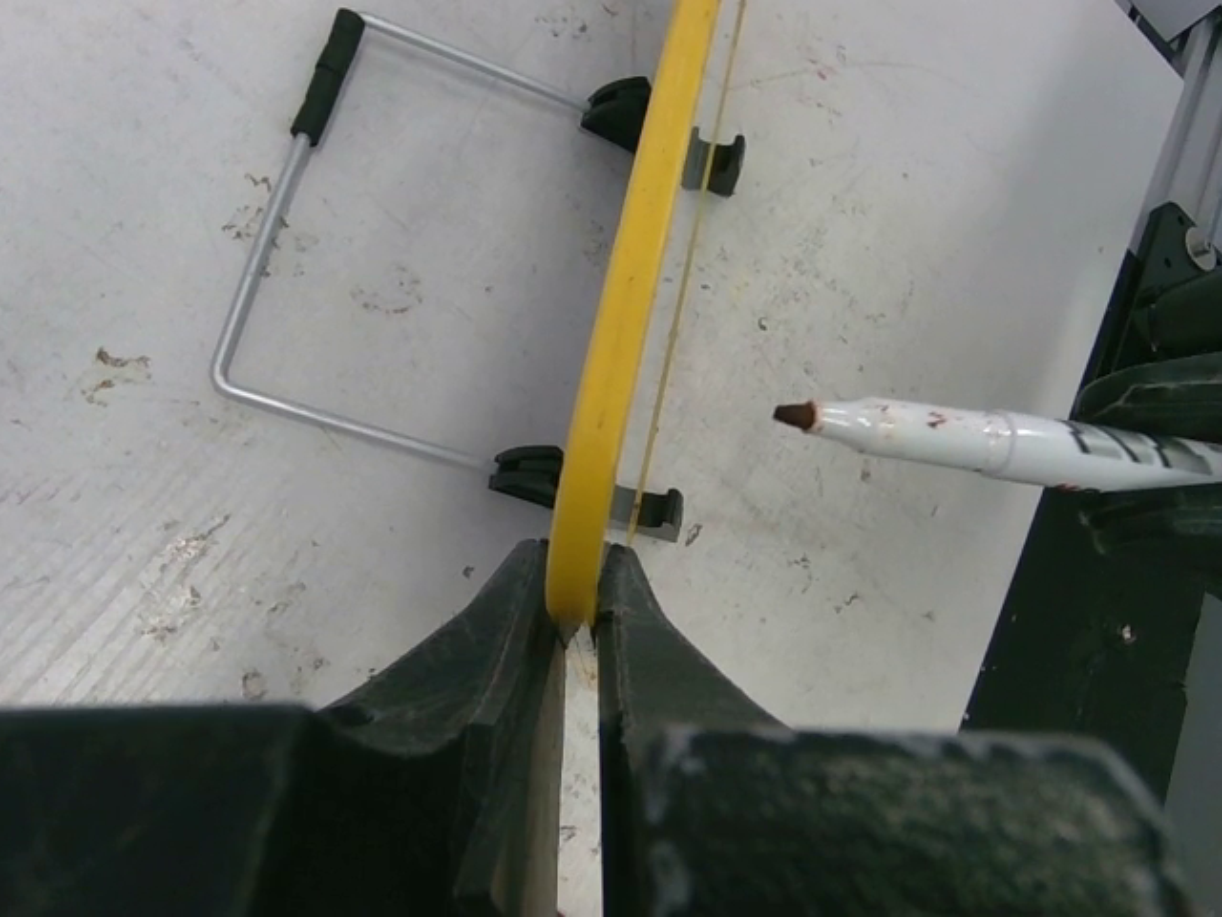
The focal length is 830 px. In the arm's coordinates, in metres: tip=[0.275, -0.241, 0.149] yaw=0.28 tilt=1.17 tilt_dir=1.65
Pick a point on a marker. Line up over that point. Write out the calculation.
Marker: pixel (1018, 447)
Spot straight below the gripper: (410, 610)
Gap right in the image: about 0.038 m
Gap up in the image: about 0.011 m
Image right, in the arm's axes = (cos(yaw), sin(yaw)) = (cos(0.28), sin(0.28)) = (0.961, 0.276)
Image up, in the arm's axes = (-sin(yaw), cos(yaw)) = (-0.276, 0.961)
Move = gap right * image right + gap up * image up = 0.038 * (0.961, 0.276) + 0.011 * (-0.276, 0.961) = (0.033, 0.021) m
Goal = tip + move = (0.275, -0.241) + (0.033, 0.021) = (0.308, -0.220) m
Length of the move = sqrt(0.033^2 + 0.021^2) = 0.039 m
Lined up before moving (within 0.02 m)? 0.039 >= 0.02, so no
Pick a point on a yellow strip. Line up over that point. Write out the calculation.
Yellow strip: pixel (602, 409)
Spot straight below the gripper: (410, 610)
Gap right in the image: about -0.024 m (measured in the arm's xy plane; from this camera angle, the point appears right of the landing spot)
Gap up in the image: about 0.008 m
Image right, in the arm's axes = (cos(yaw), sin(yaw)) = (cos(0.28), sin(0.28)) = (0.961, 0.276)
Image up, in the arm's axes = (-sin(yaw), cos(yaw)) = (-0.276, 0.961)
Move = gap right * image right + gap up * image up = -0.024 * (0.961, 0.276) + 0.008 * (-0.276, 0.961) = (-0.025, 0.001) m
Goal = tip + move = (0.275, -0.241) + (-0.025, 0.001) = (0.250, -0.240) m
Length of the move = sqrt((-0.025)^2 + 0.001^2) = 0.025 m
Lined up before moving (within 0.02 m)? 0.025 >= 0.02, so no
